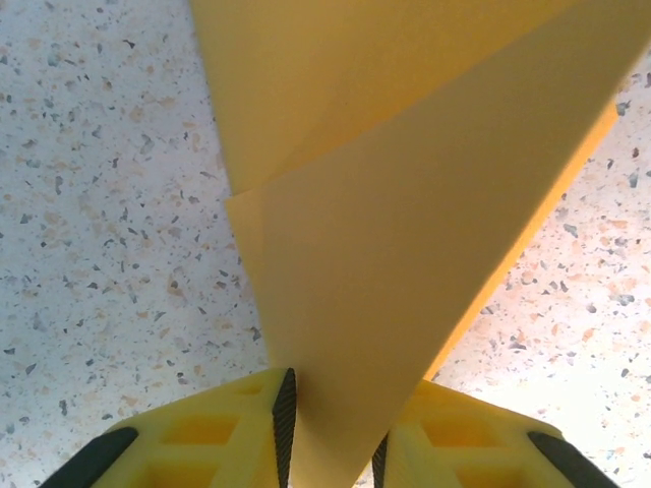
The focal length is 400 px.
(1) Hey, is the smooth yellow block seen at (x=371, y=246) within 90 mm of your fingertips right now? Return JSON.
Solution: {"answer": true}
